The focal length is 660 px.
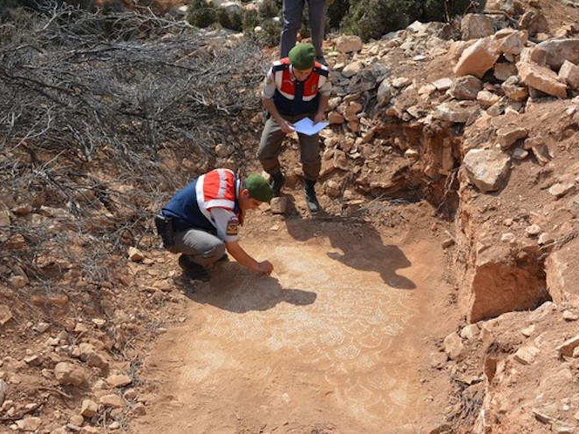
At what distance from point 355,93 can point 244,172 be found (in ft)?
4.03

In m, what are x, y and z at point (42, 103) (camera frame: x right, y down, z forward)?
(-1.98, -0.91, 5.33)

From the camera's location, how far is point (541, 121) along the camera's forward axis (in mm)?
4586

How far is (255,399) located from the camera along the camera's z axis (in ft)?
12.7

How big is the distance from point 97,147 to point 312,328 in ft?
8.20

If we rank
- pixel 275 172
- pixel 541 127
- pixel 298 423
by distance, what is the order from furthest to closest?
pixel 275 172 → pixel 541 127 → pixel 298 423

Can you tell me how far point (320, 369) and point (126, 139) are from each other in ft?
9.17

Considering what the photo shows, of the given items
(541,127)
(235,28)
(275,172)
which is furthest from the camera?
(235,28)

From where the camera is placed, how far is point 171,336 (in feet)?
14.3

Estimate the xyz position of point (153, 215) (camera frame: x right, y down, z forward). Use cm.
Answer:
(-107, -1, 523)

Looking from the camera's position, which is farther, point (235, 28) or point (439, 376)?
point (235, 28)

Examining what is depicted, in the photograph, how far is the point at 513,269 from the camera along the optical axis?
407 centimetres

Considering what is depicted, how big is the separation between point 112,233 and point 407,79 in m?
2.80

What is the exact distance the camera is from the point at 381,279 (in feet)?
16.0

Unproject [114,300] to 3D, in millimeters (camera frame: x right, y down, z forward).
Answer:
(-1172, 558, 4457)

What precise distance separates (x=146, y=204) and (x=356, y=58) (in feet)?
8.24

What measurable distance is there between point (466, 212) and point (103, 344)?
8.44 ft

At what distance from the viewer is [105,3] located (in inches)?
324

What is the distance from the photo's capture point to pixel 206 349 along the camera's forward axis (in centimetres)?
423

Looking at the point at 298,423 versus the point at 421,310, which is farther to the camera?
the point at 421,310

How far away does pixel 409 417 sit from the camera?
3.75 metres

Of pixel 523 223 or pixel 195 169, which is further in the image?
pixel 195 169

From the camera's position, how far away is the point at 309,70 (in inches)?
194
